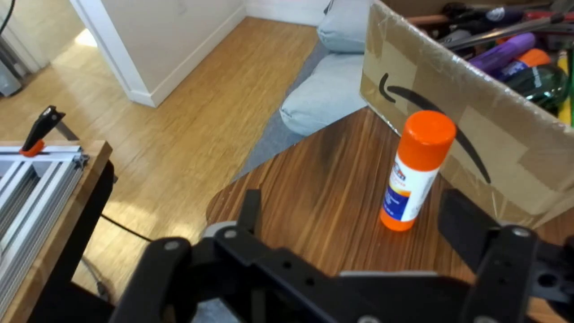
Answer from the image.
Prompt: Based on this photo, what's the distance between pixel (128, 173) and the glue stick seen at (410, 180)? Roughly is fine.
Response: It comes to 1.7 meters.

Prompt: how far apart the box seen at (506, 139) and pixel (64, 160)
Roughly is fine.
Response: roughly 0.6 meters

Prompt: Which is farther out, the box seen at (506, 139) or pixel (108, 102)?
Response: Looks like pixel (108, 102).

Prompt: How far is pixel (305, 42) from me, looking through this camera? Roughly is fine.
Response: The depth is 2.3 meters.

Prompt: the camera and the glue stick seen at (410, 180) more than 0.12 meters apart?
Response: yes

